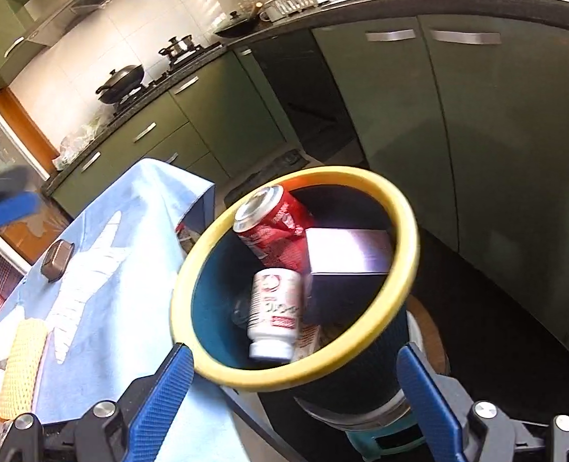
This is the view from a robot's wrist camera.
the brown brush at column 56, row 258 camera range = 391 mm.
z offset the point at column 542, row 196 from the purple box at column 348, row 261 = 142 mm.
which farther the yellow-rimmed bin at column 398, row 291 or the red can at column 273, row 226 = The red can.
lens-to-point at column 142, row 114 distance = 1406 mm.
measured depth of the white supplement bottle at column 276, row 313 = 264 mm.
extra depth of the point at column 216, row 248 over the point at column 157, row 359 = 131 mm.
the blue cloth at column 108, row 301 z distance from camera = 249 mm.
